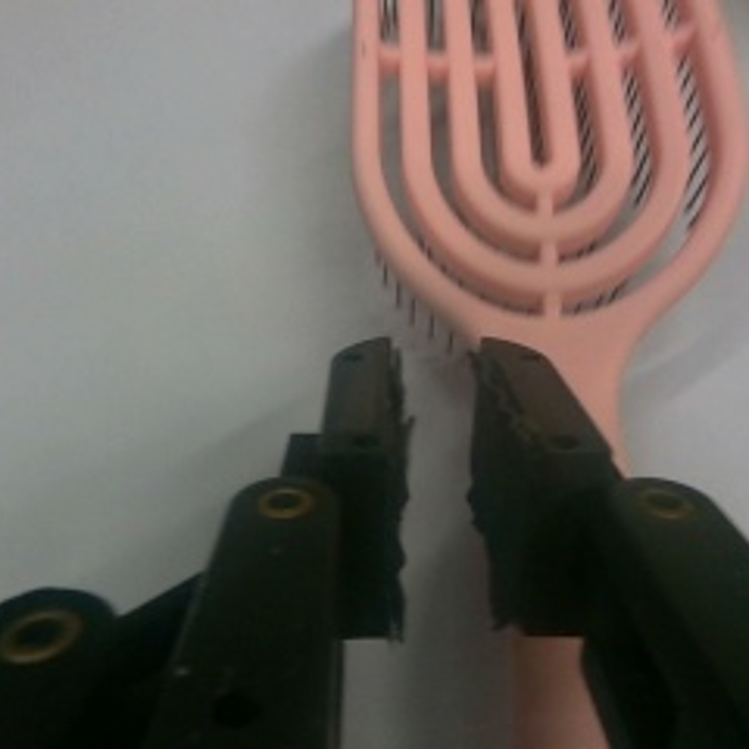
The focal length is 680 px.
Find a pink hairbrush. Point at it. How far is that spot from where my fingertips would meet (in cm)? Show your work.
Where the fingertips would meet: pixel (429, 420), depth: about 11.4 cm
Pink hairbrush: pixel (553, 129), depth: about 13.0 cm
Ahead = object depth - fingertip depth = 13.0 - 11.4 = 1.6 cm
Right of the fingertips: about 2.5 cm
Down from the fingertips: about -5.5 cm
Distance = sqrt(ahead^2 + right^2 + down^2) = sqrt(1.6^2 + 2.5^2 + (-5.5)^2) = 6.2 cm
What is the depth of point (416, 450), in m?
0.141
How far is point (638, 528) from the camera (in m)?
0.067
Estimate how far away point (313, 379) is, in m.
0.150
